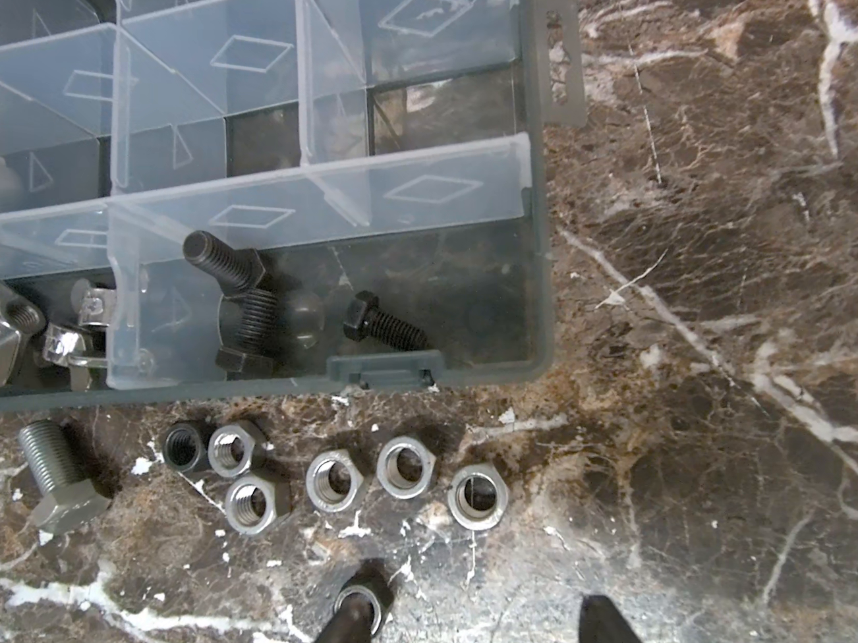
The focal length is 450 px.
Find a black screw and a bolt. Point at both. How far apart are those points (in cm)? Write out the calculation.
Black screw: pixel (369, 321), depth ≈ 18.0 cm
Bolt: pixel (70, 503), depth ≈ 19.6 cm
Offset across the image ≈ 15.4 cm
Depth offset = 19.6 − 18.0 = 1.6 cm
Straight-line distance = √(offset across the image² + depth offset²) = √(15.4² + 1.6²) = 15.5 cm
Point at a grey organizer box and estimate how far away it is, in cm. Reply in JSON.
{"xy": [369, 94], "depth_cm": 20.3}
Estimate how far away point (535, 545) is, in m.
0.180
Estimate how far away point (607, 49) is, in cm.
18.9
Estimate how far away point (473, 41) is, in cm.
18.0
